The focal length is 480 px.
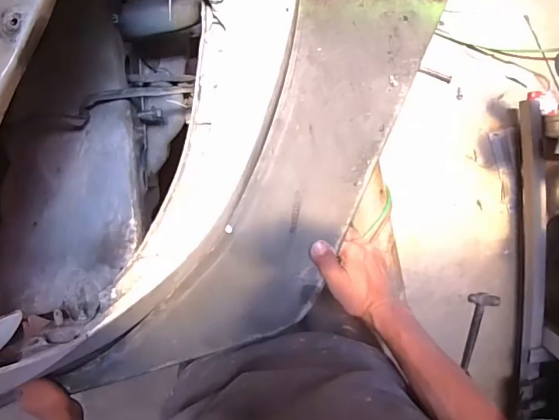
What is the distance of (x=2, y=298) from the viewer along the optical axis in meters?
0.49

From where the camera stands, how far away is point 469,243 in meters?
1.52

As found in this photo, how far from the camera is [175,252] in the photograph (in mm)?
525

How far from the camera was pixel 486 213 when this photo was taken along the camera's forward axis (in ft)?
4.92

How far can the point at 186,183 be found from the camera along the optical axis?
535 millimetres

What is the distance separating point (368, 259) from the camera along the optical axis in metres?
0.61

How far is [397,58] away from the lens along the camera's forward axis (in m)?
0.57

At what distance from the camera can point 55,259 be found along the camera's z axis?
0.54 metres

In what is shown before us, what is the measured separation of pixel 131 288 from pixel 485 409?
0.42 m

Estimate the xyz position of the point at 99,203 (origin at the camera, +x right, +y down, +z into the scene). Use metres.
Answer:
(-0.221, -0.015, 0.558)

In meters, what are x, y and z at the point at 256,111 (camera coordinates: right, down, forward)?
(-0.027, -0.116, 0.547)

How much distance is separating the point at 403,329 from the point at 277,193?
0.741ft

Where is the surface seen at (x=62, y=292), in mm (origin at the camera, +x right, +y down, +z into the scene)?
(-267, 90, 532)

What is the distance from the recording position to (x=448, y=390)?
0.48 metres
